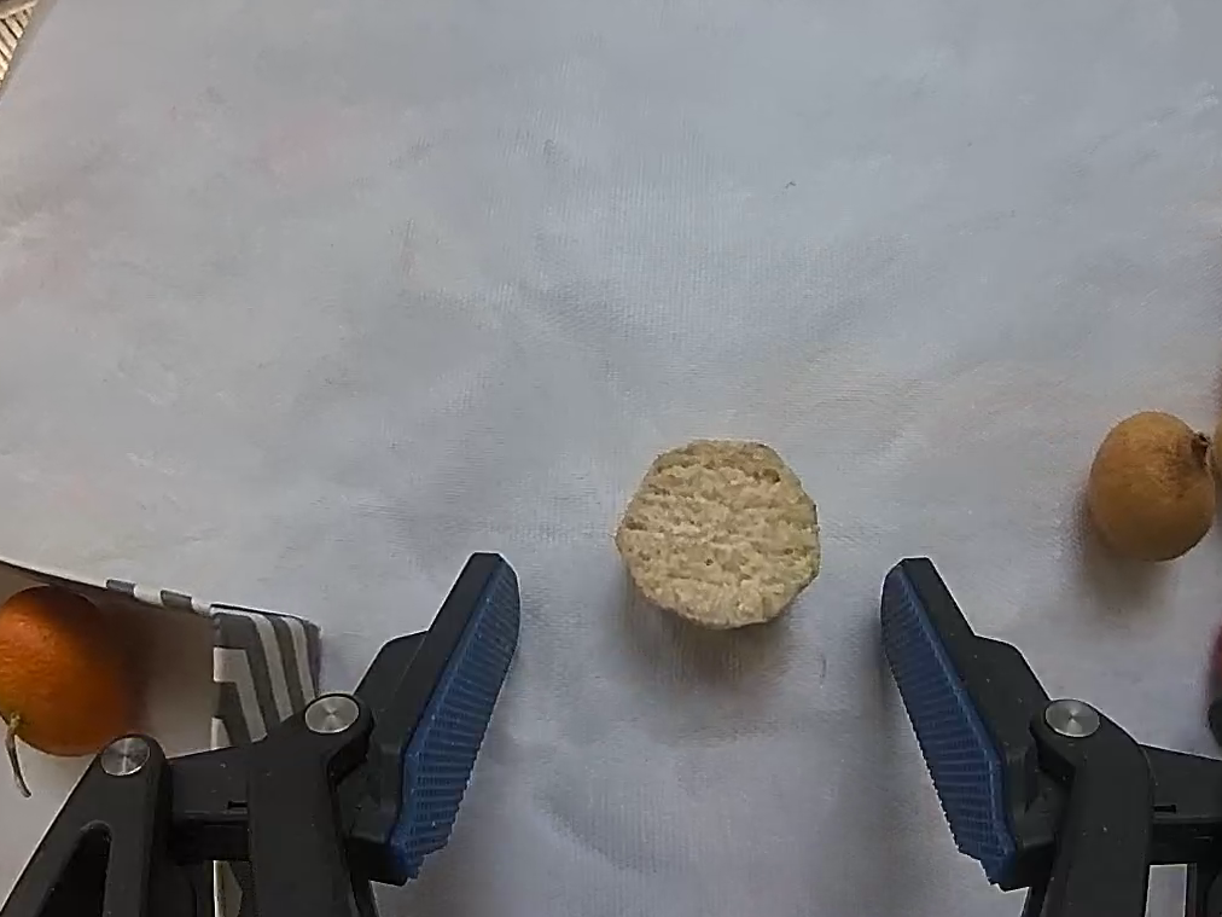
> Edge to edge, how wide is the round beige cut chunk? Answer in a sentence.
The round beige cut chunk is approximately 31 mm in width.
> Would you say the round beige cut chunk or the round table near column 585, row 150 is farther from the camera? Answer in a sentence.
Checking the round beige cut chunk against the round table, the farther from the camera turns out to be the round table.
> distance from camera to the striped-rim tray? Answer in a sentence.
In this image, the depth of the striped-rim tray is roughly 89 mm.
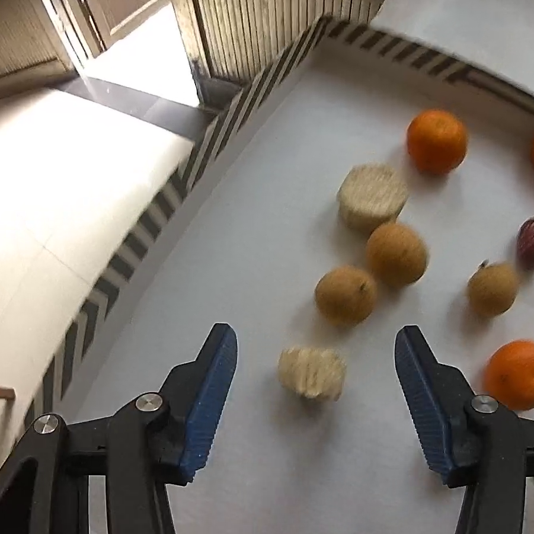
> Edge to edge, how wide is the pale ridged chunk? Answer in a sentence.
The pale ridged chunk is approximately 25 mm in width.
> distance from camera to the pale ridged chunk? Answer in a sentence.
In this image, the depth of the pale ridged chunk is roughly 127 mm.
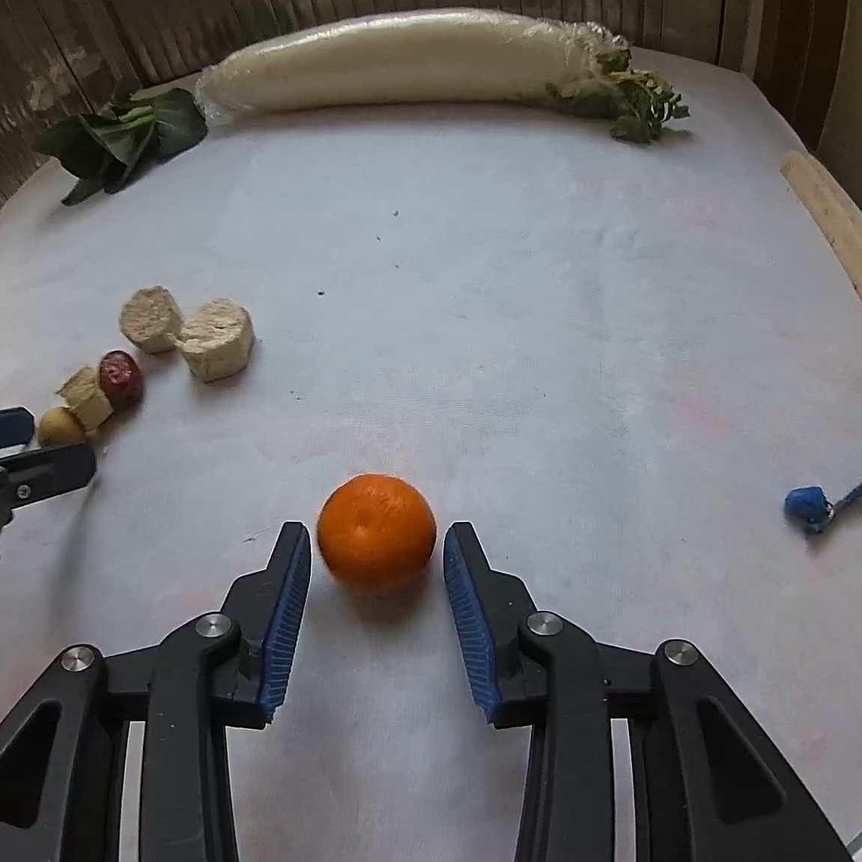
> Edge to edge, how wide is the orange? Answer in a sentence.
The orange is approximately 31 mm in width.
> distance from camera to the orange? Answer in a sentence.
In this image, the depth of the orange is roughly 109 mm.
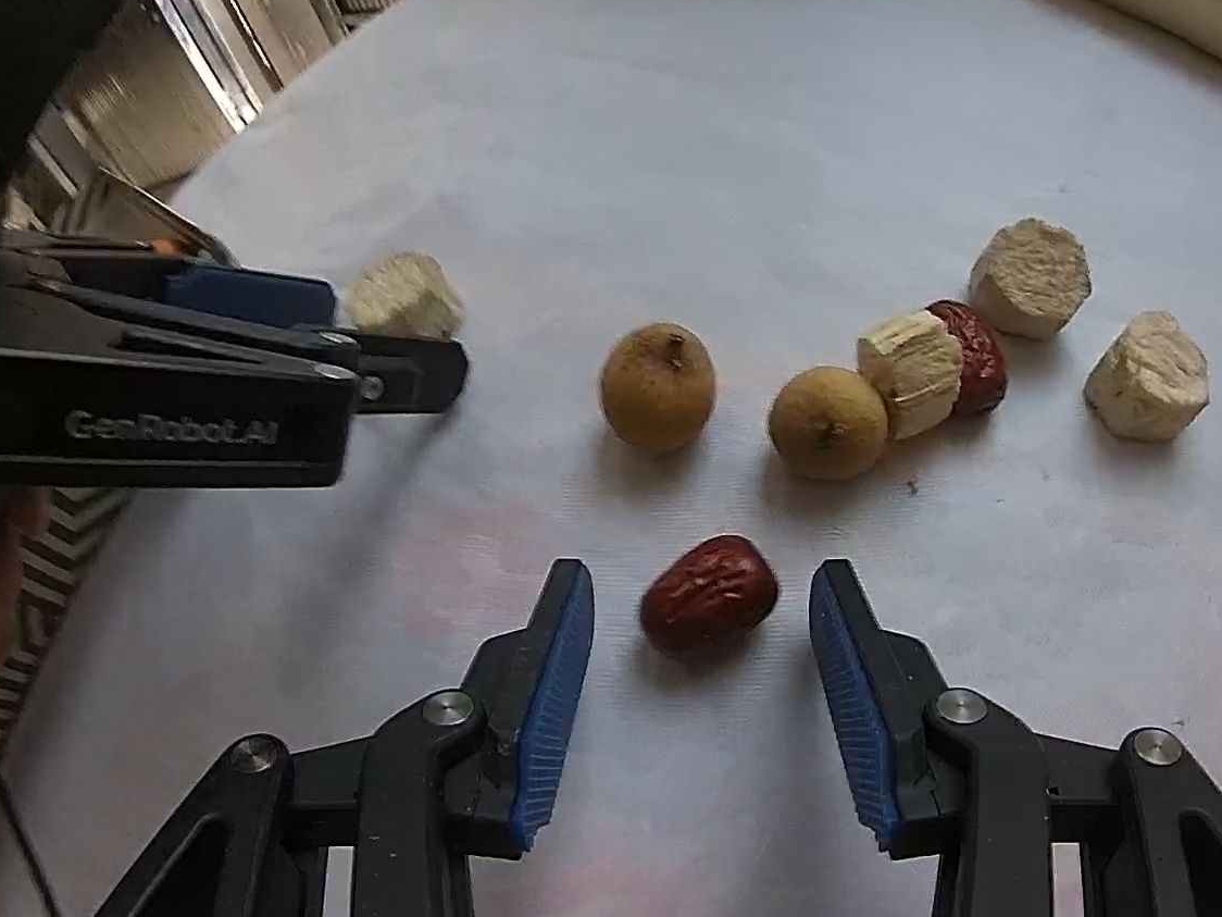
> Edge to edge, how wide is the red date? Answer in a sentence.
The red date is approximately 19 mm in width.
> distance from camera to the red date? Answer in a sentence.
In this image, the depth of the red date is roughly 120 mm.
